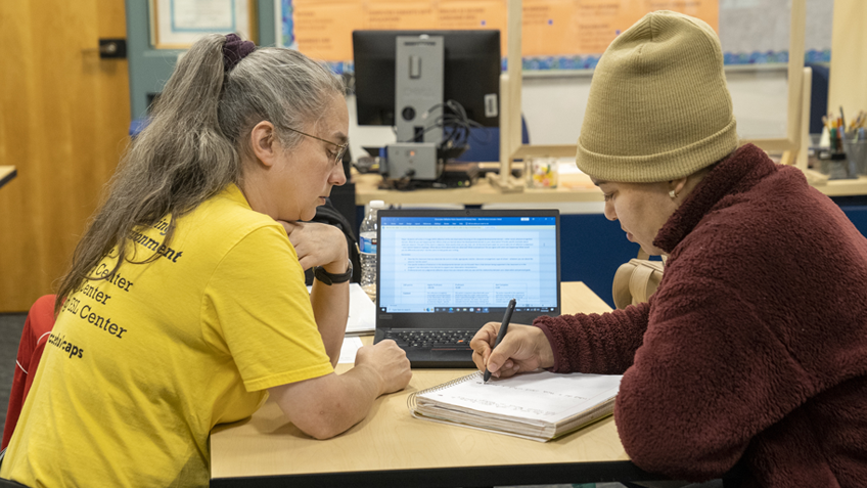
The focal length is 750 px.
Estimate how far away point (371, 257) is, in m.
2.07
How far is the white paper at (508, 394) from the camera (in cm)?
110.4
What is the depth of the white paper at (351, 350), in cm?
141.7
